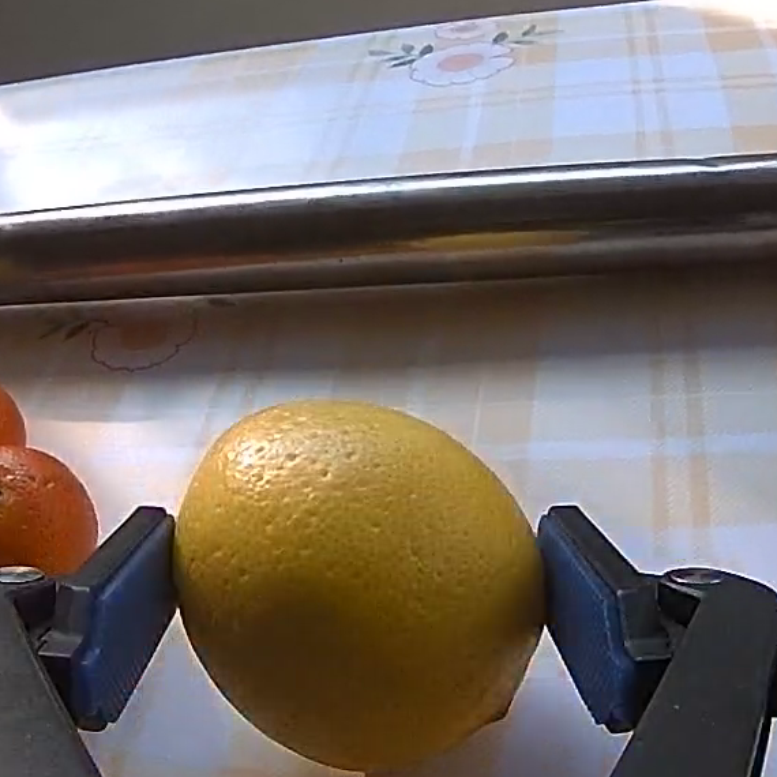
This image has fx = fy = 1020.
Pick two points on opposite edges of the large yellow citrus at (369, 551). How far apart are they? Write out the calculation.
Physical size ≈ 4.6 cm
Opposite edges: (275, 740), (433, 425)
Size in the image = √((433 - 275)² + (740 - 425)²) = 352 px
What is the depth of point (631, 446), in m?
0.211
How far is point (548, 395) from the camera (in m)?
0.228
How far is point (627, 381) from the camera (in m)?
0.225
